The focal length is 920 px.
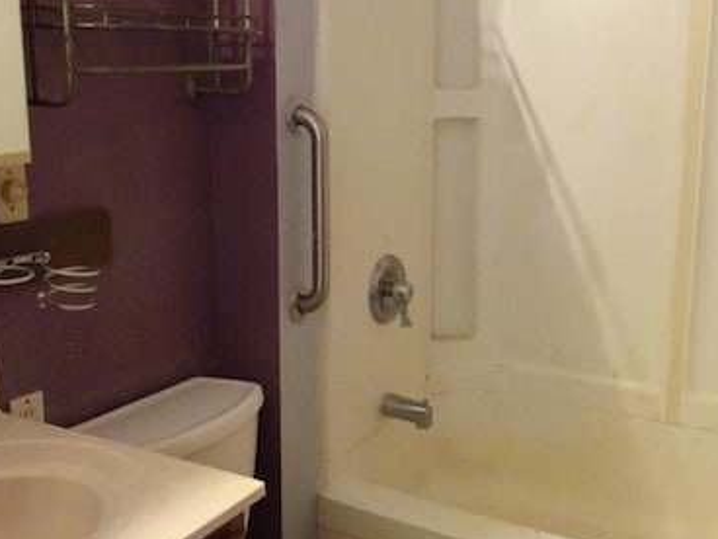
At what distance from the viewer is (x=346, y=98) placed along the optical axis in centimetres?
189

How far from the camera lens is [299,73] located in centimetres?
178

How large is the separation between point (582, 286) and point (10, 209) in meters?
1.34

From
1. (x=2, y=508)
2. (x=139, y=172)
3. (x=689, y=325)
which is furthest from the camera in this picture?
(x=689, y=325)

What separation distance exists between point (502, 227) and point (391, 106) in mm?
466

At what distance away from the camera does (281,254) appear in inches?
71.1

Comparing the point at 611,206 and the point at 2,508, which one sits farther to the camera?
the point at 611,206

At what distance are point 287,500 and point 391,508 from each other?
21 cm

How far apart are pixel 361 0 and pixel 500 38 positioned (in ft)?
1.50

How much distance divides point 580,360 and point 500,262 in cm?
31

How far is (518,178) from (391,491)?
0.82 meters

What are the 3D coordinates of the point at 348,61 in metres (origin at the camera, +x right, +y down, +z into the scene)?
(-0.02, -0.43, 1.88)

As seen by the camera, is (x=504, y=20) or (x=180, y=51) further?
(x=504, y=20)

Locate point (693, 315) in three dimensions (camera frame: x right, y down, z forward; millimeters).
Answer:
(776, 106, 2110)

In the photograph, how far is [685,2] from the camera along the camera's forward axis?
1980 mm

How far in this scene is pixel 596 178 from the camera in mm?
2162

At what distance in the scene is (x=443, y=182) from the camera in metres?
2.29

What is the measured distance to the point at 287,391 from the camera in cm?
186

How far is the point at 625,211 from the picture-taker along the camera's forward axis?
214cm

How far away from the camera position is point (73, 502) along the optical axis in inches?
49.8

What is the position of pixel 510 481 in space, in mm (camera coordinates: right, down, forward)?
(393, 548, 2389)

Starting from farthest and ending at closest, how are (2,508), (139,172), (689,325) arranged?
(689,325) → (139,172) → (2,508)

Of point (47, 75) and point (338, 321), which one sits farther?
point (338, 321)
